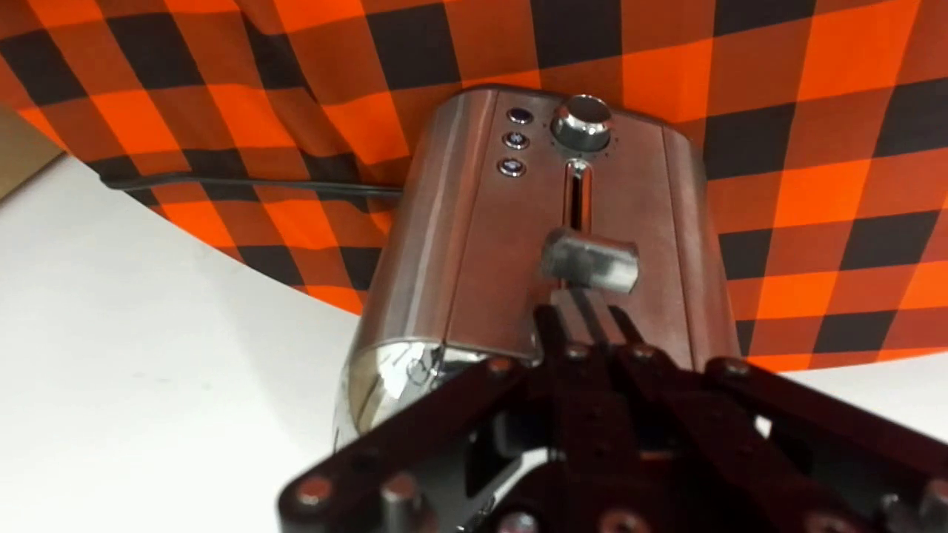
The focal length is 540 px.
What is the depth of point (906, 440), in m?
0.100
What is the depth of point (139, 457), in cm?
48.4
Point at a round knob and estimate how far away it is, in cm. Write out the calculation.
Pixel: (582, 122)
Endpoints: (552, 121), (609, 126)
Apparent size = √((609 − 552)² + (126 − 121)²) = 57 px
True size ≈ 2.4 cm
Distance = focal length × true size / apparent size = 540 × 2.4 / 57 = 22.7 cm
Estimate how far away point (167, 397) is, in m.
0.518
